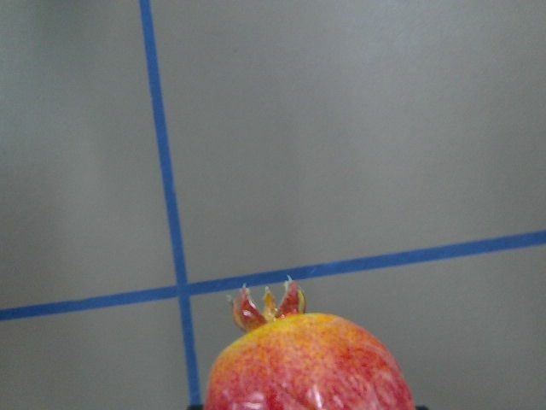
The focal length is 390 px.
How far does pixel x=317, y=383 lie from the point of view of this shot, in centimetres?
It's roughly 13.8 cm from the lens.
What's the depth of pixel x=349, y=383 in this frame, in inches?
5.6 in from the camera.
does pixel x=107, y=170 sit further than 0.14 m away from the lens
yes
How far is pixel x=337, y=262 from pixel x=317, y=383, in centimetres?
Close to 17.8 cm.
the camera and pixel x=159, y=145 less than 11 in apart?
no
